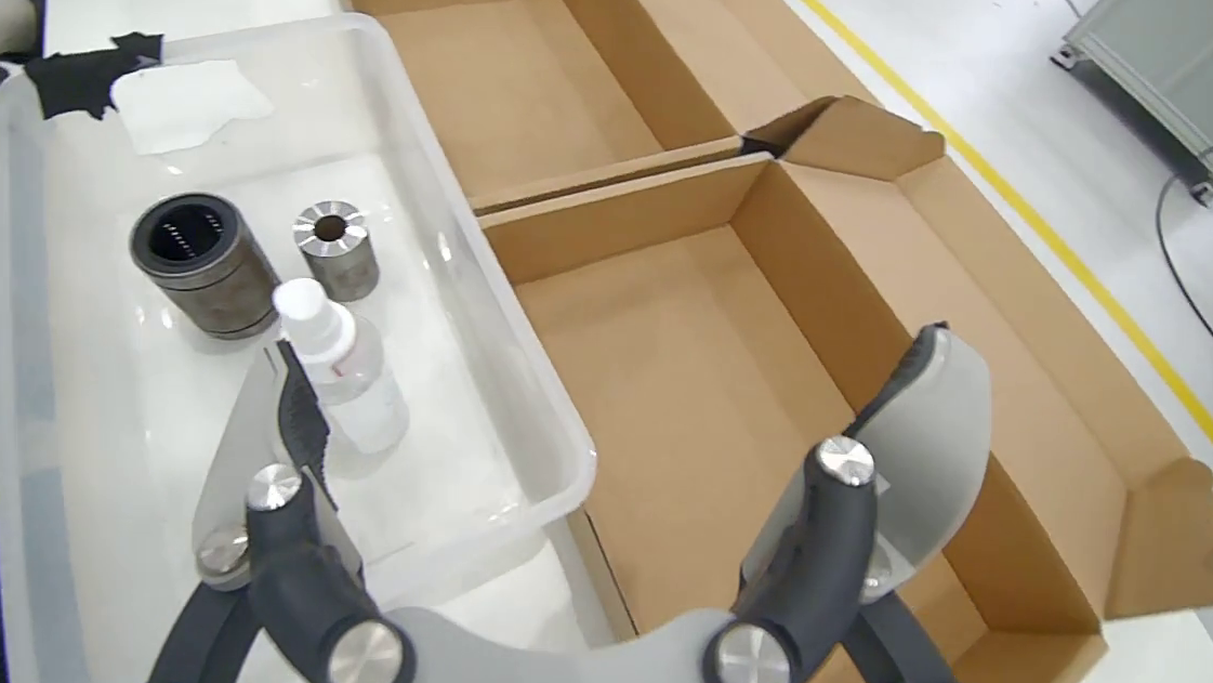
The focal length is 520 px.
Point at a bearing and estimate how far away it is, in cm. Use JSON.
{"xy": [200, 261], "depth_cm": 24.3}
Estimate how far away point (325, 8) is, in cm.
44.5
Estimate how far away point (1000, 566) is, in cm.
27.6
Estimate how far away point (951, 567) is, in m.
0.303
